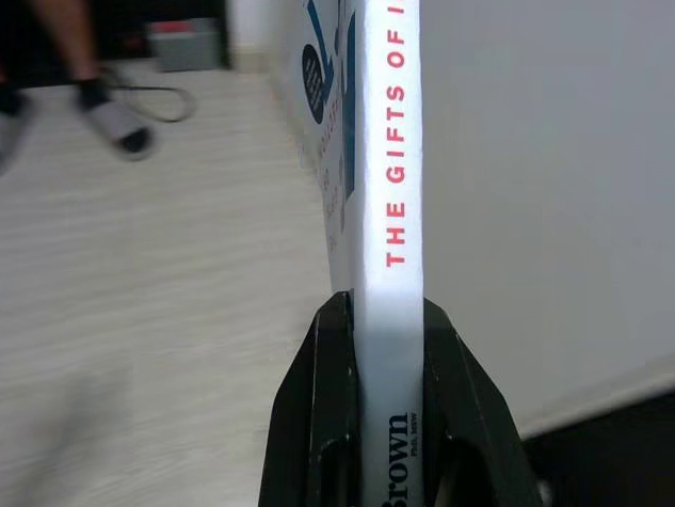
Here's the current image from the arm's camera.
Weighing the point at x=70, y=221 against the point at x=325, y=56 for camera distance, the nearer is the point at x=325, y=56.
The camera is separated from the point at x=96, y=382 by 83.2 cm.
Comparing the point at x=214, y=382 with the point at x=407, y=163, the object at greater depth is the point at x=214, y=382.
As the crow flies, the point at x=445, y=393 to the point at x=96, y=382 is 93.0 cm.
